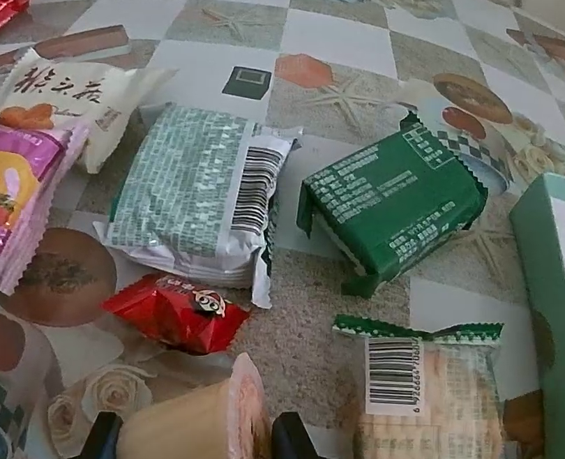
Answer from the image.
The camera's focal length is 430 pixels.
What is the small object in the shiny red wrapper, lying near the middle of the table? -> A small wrapped candy or snack
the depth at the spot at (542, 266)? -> 15.3 centimeters
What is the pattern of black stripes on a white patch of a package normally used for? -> It is a barcode, scanned to identify a product, for example at a checkout.
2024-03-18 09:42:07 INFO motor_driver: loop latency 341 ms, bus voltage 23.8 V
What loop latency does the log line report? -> 341 ms
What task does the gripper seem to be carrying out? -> It seems to be picking up or moving a small cup-shaped item among packaged snacks on a table.
